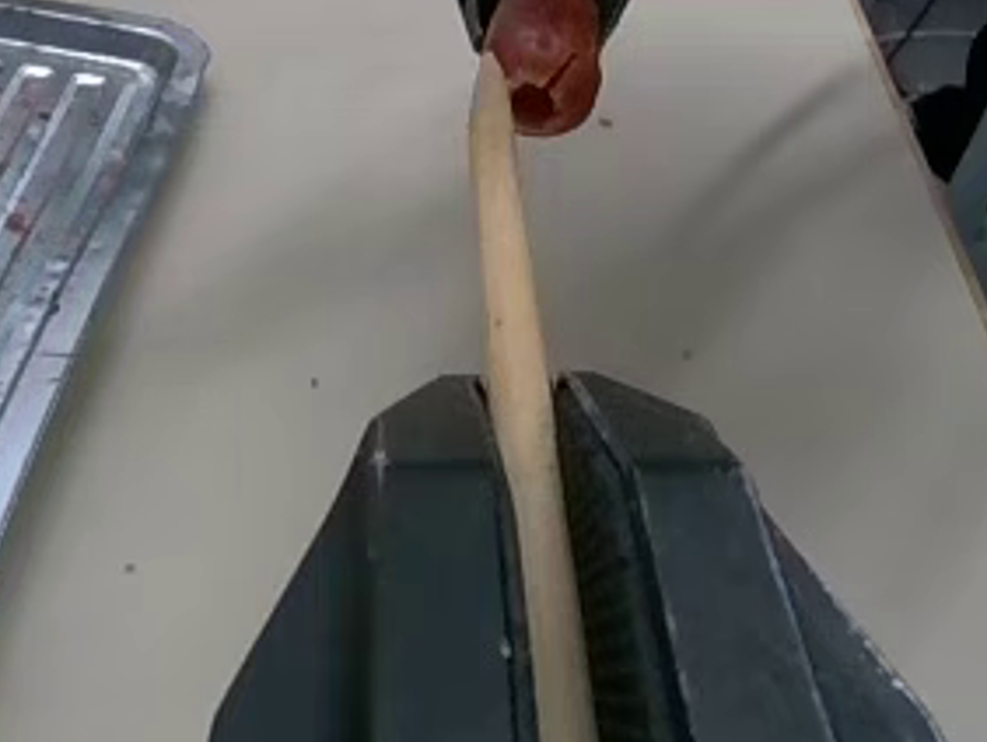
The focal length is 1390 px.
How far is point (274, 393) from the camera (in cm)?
25.9
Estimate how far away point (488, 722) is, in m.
0.06
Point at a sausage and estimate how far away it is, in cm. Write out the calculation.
Location: (544, 36)
Endpoints: (498, 3), (596, 3)
Apparent size = 596 − 498 = 98 px
Physical size ≈ 1.3 cm
Distance from the camera = focal length × physical size / apparent size = 1390 × 1.3 / 98 = 18.4 cm
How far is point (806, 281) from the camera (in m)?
0.32
